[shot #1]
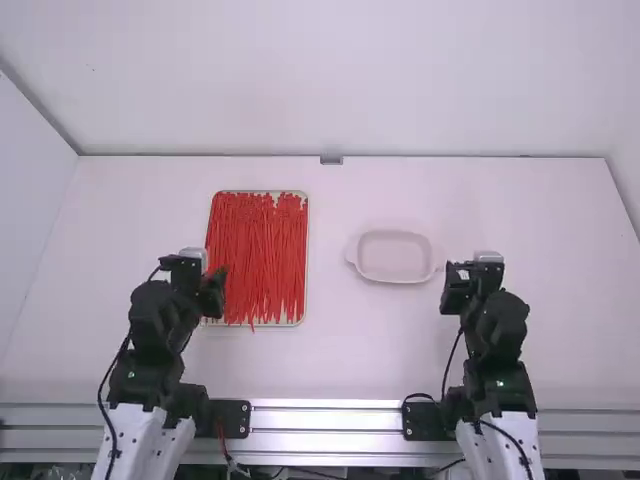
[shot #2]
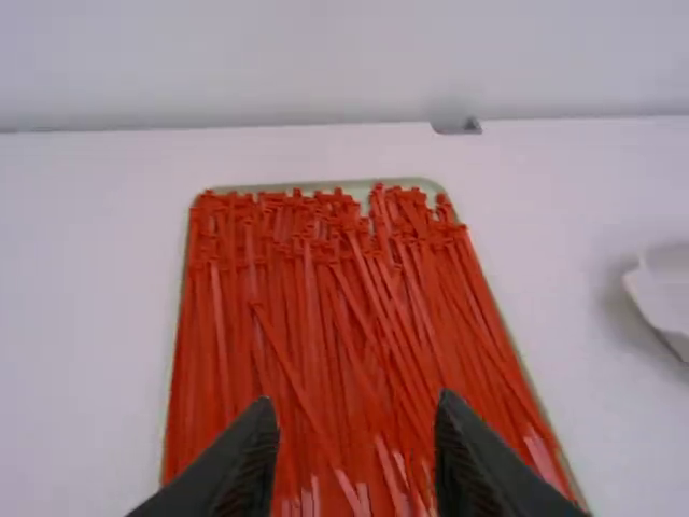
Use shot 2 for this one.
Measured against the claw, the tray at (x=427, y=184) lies right.
